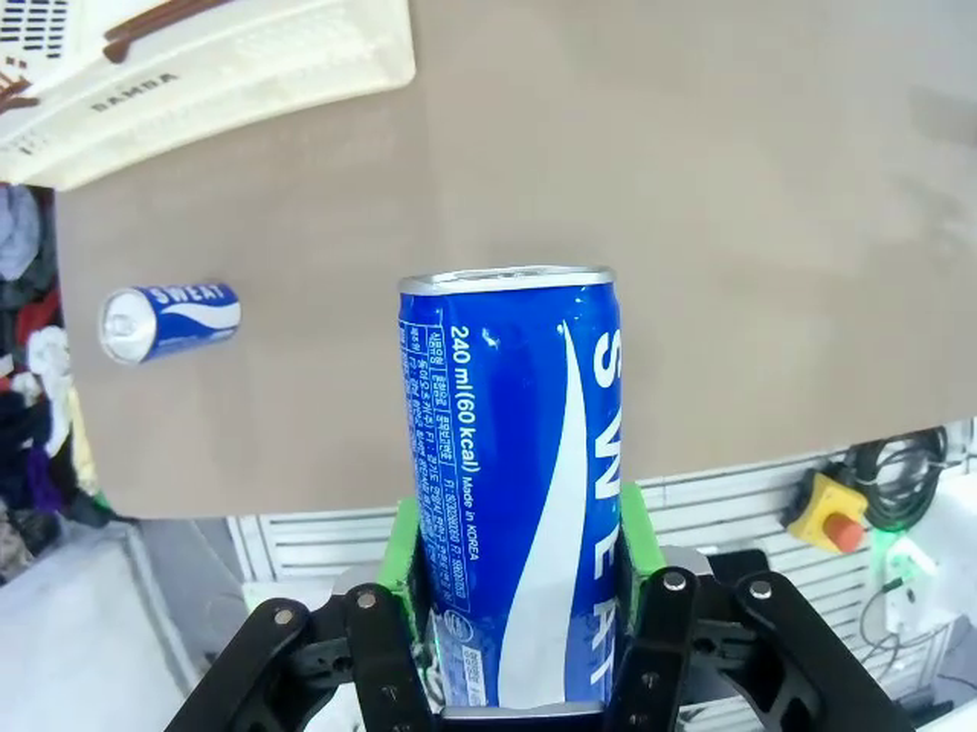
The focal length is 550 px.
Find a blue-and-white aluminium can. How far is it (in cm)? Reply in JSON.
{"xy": [510, 351], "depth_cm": 10.3}
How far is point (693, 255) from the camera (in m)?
0.42
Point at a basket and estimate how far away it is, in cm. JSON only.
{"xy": [110, 84], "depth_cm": 25.4}
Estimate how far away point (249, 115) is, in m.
0.39
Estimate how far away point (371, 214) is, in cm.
42.4
